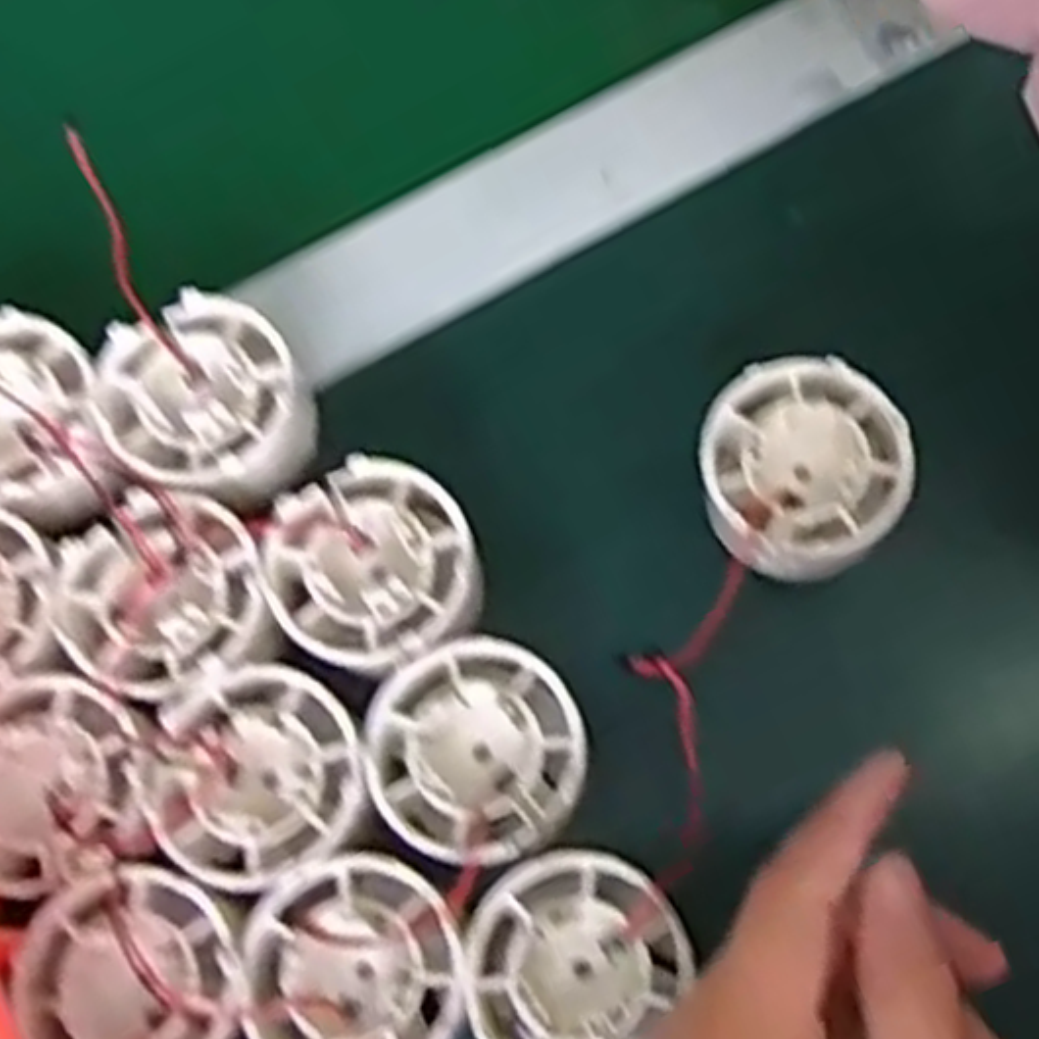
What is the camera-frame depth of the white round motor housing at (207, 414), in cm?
36.5
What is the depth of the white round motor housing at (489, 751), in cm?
32.6
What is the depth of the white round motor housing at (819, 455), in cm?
34.4
